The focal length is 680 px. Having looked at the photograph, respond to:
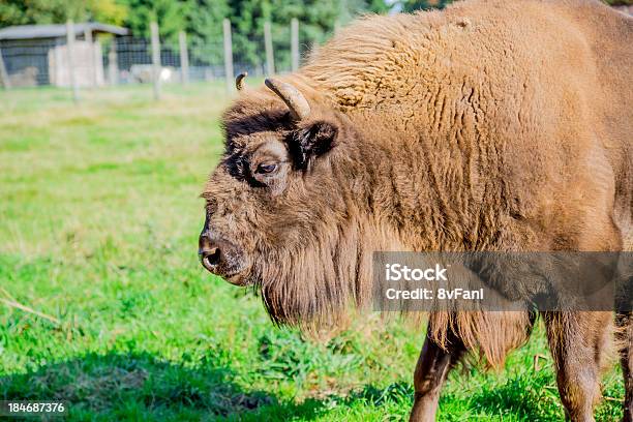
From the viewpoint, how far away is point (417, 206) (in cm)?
338

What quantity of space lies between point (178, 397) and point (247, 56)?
29.0m

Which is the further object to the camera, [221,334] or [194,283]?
[194,283]

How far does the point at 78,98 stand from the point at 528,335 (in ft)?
75.6

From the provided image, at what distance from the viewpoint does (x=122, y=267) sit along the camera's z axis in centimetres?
689

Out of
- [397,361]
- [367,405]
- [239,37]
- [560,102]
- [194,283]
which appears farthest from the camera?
[239,37]

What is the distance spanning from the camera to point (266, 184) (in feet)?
10.9

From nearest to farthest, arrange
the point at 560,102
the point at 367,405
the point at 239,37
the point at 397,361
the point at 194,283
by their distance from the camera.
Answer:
the point at 560,102, the point at 367,405, the point at 397,361, the point at 194,283, the point at 239,37

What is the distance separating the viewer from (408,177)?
11.0ft

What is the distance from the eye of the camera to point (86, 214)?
30.5 feet

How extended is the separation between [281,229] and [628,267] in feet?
5.92

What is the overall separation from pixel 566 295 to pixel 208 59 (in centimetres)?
3334

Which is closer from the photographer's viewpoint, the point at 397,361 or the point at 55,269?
the point at 397,361

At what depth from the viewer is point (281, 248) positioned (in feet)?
11.2

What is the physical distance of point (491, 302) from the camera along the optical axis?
11.3 ft

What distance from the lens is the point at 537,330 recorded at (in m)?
4.93

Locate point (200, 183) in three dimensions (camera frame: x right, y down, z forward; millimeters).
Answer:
(-1990, -469, 11555)

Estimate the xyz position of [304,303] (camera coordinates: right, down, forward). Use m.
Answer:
(-0.06, 0.49, 3.61)

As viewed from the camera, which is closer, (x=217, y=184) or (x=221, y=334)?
(x=217, y=184)

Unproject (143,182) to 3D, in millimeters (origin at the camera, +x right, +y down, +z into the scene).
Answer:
(-3038, -499, 11844)

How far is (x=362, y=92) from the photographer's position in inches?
133

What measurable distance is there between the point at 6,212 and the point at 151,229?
11.7 ft

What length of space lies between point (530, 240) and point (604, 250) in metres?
0.37
